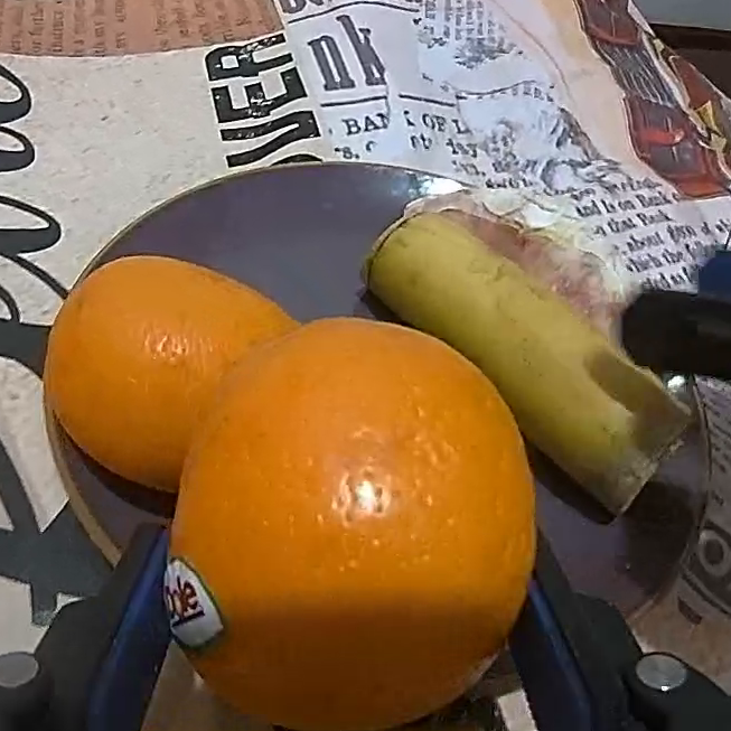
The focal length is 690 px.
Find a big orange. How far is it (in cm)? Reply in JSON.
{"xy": [354, 536], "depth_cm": 8.1}
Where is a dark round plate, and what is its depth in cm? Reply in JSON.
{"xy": [292, 233], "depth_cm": 23.4}
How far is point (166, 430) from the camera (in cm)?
14.4
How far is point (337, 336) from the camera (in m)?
0.100
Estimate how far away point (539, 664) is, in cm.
8.7
